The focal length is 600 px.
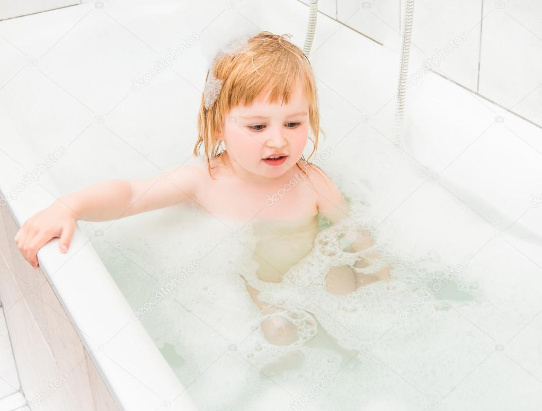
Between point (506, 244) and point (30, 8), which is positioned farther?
point (30, 8)

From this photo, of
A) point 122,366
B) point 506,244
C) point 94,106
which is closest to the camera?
point 122,366

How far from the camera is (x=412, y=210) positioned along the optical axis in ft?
3.86

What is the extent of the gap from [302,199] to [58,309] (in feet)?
1.72

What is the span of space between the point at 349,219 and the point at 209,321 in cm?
36

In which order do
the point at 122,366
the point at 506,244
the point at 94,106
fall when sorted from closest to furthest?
1. the point at 122,366
2. the point at 506,244
3. the point at 94,106

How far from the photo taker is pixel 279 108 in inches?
38.4

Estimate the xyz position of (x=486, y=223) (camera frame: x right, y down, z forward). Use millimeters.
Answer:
(392, 33, 1090)

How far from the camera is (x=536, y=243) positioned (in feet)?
3.37

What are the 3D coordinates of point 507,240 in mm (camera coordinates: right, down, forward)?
(420, 62, 1063)

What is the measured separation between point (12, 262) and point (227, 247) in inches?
15.2

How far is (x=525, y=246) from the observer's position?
1040 mm

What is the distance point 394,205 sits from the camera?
1.20 meters

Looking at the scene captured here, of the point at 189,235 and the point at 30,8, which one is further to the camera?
the point at 30,8

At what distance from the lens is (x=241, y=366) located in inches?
36.7

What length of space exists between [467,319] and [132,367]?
0.59m

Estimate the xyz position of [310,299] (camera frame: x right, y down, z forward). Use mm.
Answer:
(69, 166, 1056)

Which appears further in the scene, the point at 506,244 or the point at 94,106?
the point at 94,106

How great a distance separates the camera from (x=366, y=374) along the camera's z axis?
0.93 meters

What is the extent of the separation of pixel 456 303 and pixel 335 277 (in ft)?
0.70

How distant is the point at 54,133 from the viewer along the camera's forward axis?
53.1 inches

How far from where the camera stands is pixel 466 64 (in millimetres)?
1119

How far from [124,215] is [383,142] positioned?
56 centimetres
